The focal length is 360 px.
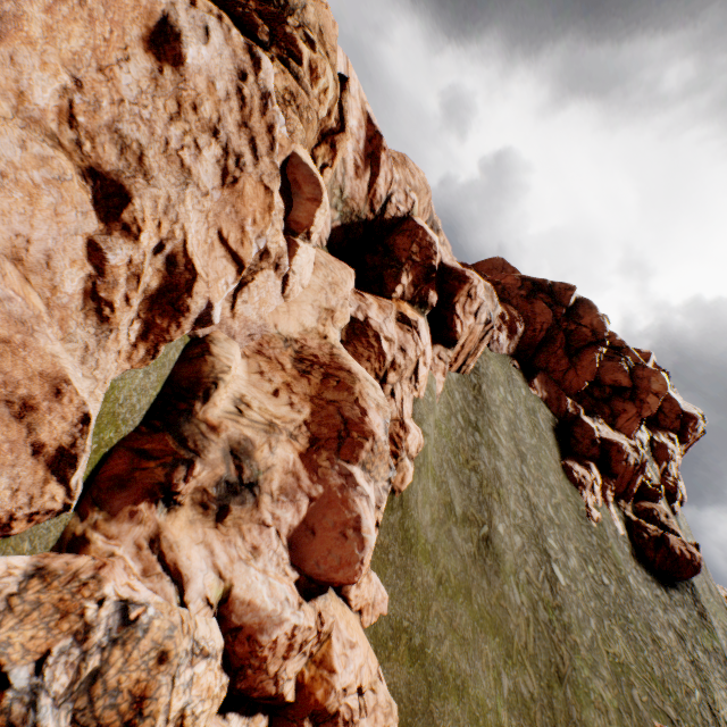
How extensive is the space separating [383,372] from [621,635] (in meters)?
28.3

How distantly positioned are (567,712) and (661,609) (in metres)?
21.4

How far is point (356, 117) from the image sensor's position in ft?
58.8

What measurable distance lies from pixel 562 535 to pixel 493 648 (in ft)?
48.1

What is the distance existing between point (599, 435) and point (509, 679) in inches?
1222

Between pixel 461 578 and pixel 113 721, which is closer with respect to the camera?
pixel 113 721

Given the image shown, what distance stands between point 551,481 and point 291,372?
1183 inches

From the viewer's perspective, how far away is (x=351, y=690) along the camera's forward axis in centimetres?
978

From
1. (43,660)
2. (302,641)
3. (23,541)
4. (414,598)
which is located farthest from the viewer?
(414,598)

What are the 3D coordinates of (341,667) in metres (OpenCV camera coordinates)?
(-0.58, 8.01, 9.59)

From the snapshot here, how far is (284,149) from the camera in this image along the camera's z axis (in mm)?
11016

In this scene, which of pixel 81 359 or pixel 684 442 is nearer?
pixel 81 359

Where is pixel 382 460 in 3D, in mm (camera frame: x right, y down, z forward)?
(557, 2885, 10797)

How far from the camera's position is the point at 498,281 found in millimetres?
42938

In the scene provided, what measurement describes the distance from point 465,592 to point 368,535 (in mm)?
11238

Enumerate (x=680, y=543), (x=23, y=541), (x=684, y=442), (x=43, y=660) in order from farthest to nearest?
(x=684, y=442)
(x=680, y=543)
(x=23, y=541)
(x=43, y=660)

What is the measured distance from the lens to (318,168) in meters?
15.9

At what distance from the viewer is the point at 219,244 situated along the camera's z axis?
23.2 feet

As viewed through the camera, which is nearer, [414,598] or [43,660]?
[43,660]

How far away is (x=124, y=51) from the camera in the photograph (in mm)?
5047

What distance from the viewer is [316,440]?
10031mm

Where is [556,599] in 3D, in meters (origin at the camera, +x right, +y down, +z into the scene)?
(12.17, 14.89, 22.97)

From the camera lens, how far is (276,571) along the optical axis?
809cm
